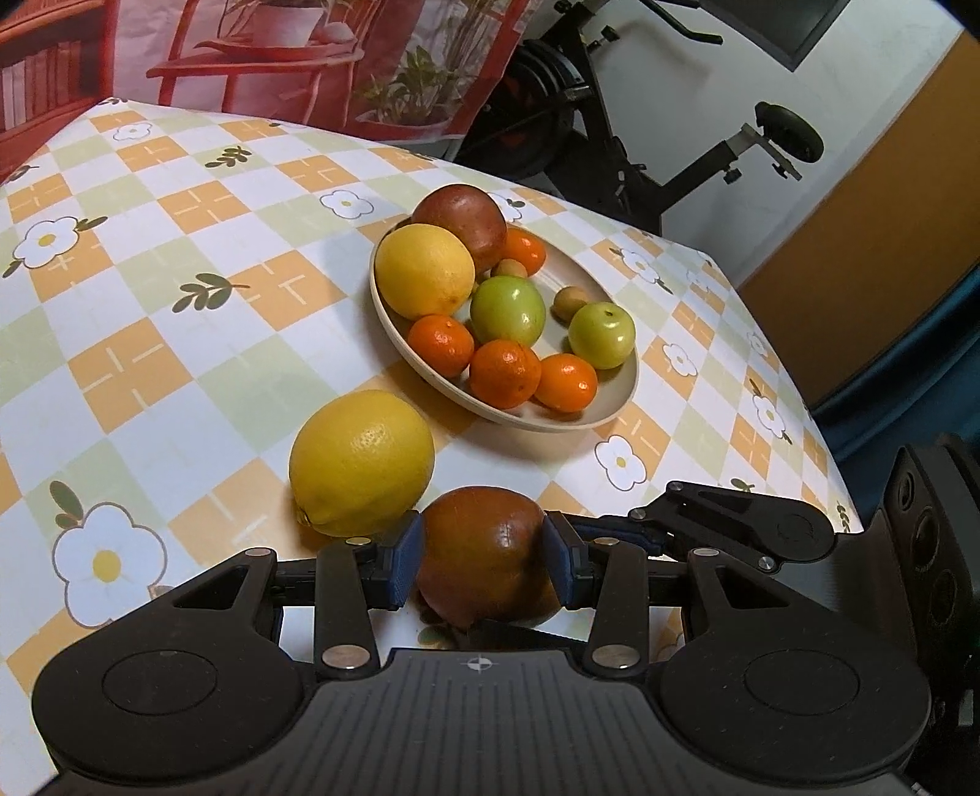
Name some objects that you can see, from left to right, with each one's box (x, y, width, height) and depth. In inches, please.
yellow round fruit: [289, 390, 146, 148], 6.4 in
white plate: [369, 239, 270, 194], 11.9 in
yellow round fruit: [374, 223, 101, 97], 9.3 in
black exercise bike: [457, 0, 367, 234], 43.6 in
green apple: [470, 276, 76, 71], 10.1 in
small brown fruit: [492, 258, 36, 20], 12.1 in
small brown fruit: [552, 286, 38, 37], 12.9 in
green apple: [568, 302, 68, 68], 11.6 in

